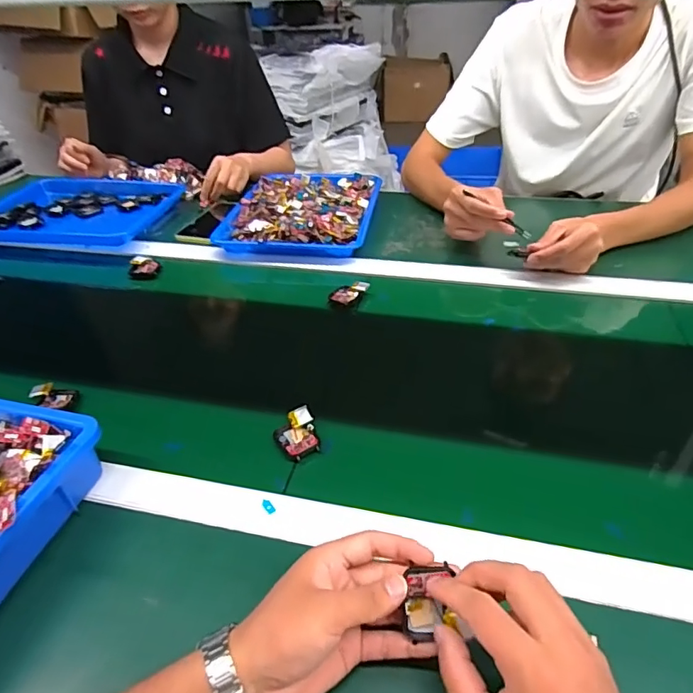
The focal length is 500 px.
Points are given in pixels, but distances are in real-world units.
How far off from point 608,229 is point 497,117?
346 mm

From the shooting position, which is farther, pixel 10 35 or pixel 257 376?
pixel 10 35

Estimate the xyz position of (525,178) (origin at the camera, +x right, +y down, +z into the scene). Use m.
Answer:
(0.334, -0.313, 0.933)

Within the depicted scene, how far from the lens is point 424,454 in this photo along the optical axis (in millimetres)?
615

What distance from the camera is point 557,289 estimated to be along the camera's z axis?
0.716 meters

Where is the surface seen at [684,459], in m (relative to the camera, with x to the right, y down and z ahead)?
(0.571, 0.191, 0.827)

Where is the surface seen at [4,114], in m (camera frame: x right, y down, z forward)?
(-1.385, -0.938, 2.050)

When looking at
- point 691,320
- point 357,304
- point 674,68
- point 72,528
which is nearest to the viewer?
point 72,528

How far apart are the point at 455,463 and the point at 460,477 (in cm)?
1.8

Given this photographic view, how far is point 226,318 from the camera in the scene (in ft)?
4.320

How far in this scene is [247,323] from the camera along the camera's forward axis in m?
1.327

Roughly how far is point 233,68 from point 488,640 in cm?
109.9

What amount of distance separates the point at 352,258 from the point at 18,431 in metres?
0.498

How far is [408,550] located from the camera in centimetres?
32.6

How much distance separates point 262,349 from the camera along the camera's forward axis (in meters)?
1.342

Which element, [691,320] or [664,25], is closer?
[664,25]

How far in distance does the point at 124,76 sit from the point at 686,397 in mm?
1256

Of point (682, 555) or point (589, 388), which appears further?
point (589, 388)

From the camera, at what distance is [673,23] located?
0.749 m

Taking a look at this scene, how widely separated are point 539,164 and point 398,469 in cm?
63.9

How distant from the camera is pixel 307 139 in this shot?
57.64 inches

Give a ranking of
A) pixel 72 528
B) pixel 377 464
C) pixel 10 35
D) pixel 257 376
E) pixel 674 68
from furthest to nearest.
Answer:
pixel 10 35, pixel 257 376, pixel 674 68, pixel 377 464, pixel 72 528

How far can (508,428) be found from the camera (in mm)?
1150
